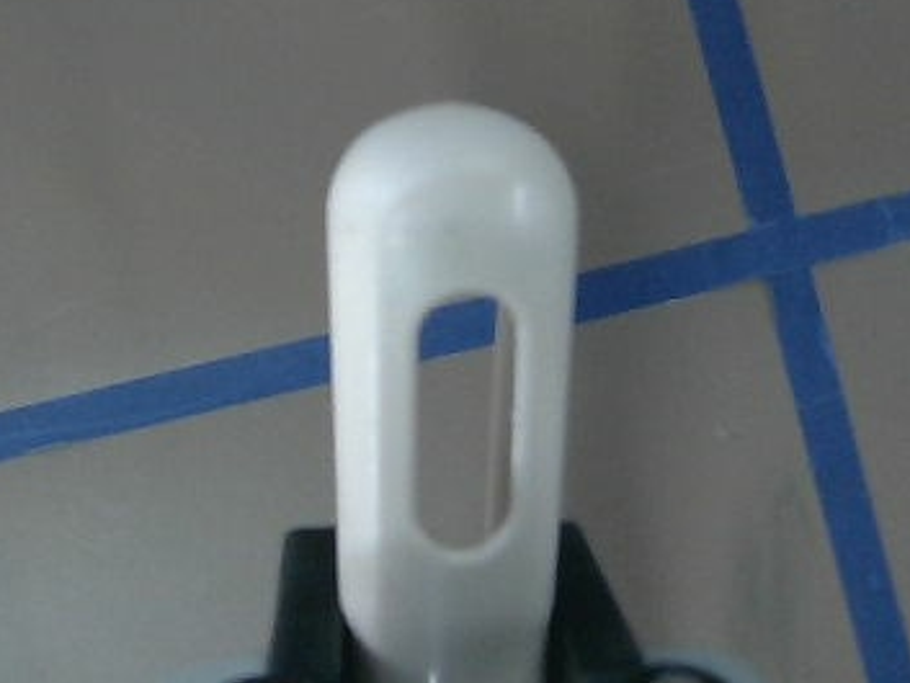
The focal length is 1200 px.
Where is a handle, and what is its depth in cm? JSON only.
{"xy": [452, 199], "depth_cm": 12.4}
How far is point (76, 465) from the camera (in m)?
0.249
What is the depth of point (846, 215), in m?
0.242
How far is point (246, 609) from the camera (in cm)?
24.5
